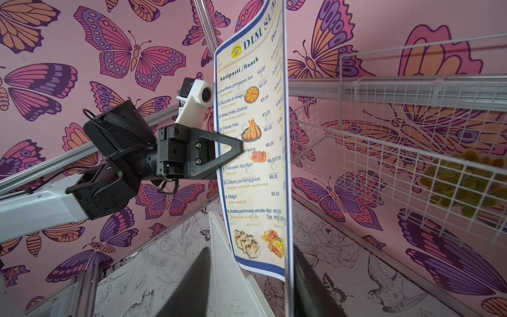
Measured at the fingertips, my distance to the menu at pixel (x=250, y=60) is 21.9 cm.
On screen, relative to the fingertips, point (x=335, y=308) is lower.
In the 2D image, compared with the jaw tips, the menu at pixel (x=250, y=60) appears higher.
